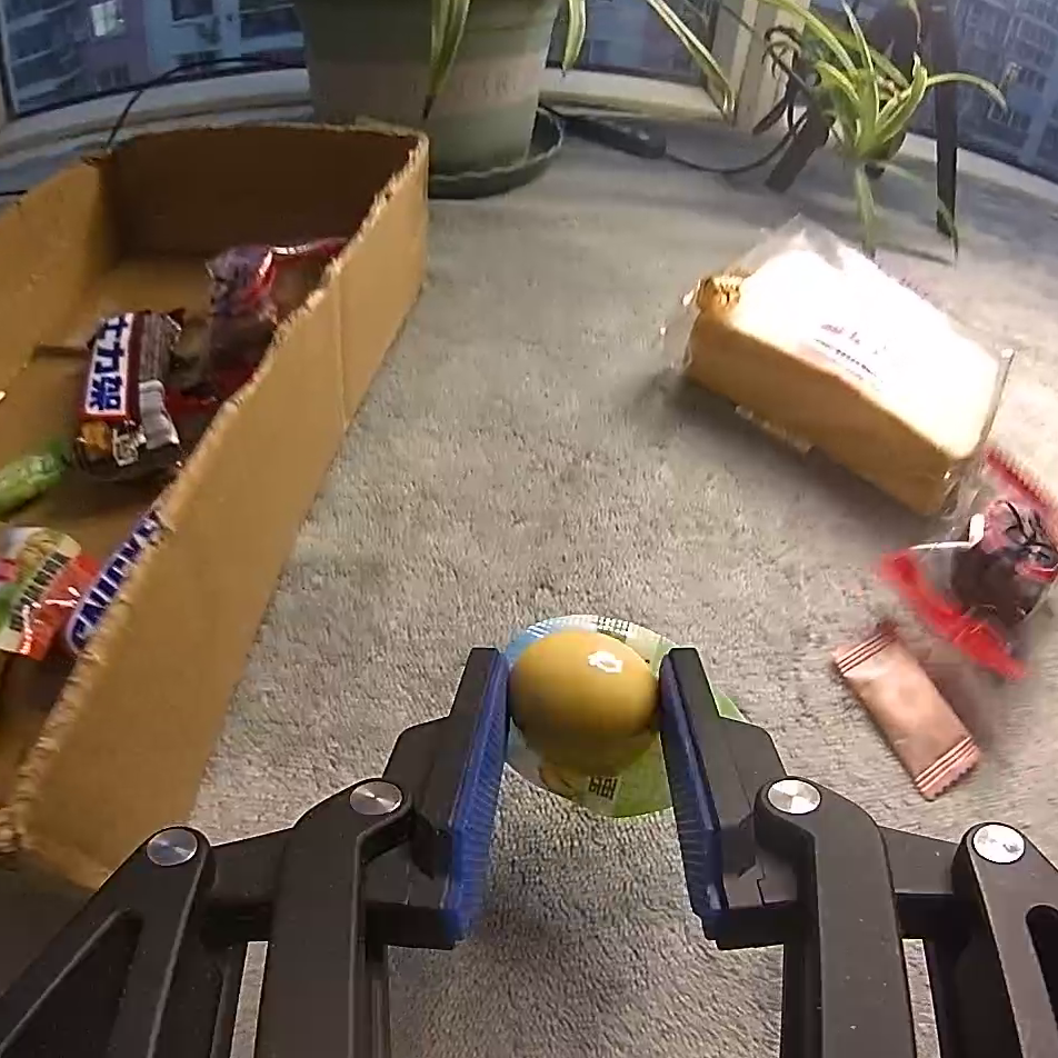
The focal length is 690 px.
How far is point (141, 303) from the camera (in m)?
0.24
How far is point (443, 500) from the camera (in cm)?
19.6
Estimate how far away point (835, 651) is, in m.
0.17
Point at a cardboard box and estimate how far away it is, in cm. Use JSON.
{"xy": [297, 187], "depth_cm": 24.5}
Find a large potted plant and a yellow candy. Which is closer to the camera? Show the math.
Large potted plant: at (445, 41), depth ≈ 19.5 cm
Yellow candy: at (581, 688), depth ≈ 11.2 cm
Comparison: 11.2 < 19.5
Closer to the camera: yellow candy
